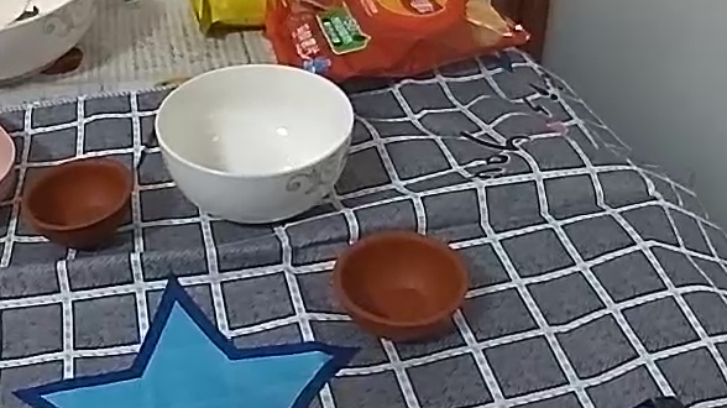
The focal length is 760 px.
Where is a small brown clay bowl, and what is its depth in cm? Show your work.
Position in the image: (401, 284)
Edge pixels: (335, 266), (462, 304)
Span in the image = √((462 - 335)² + (304 - 266)²) = 133 px
Real span ≈ 7.1 cm
Depth = focal length × real span / span in the image = 760 × 7.1 / 133 = 40.6 cm
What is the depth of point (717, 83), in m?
0.558
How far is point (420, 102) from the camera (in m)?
0.581
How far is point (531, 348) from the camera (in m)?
0.390
